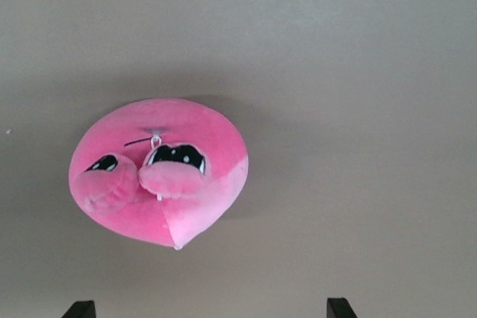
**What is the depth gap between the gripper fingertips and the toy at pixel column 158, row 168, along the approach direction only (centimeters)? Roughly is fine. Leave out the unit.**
15

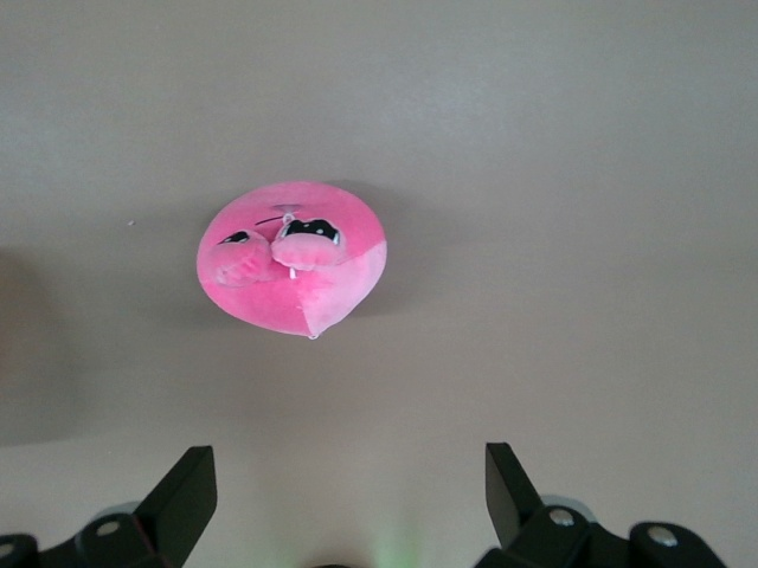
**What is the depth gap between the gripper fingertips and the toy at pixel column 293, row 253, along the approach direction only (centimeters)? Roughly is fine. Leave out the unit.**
20

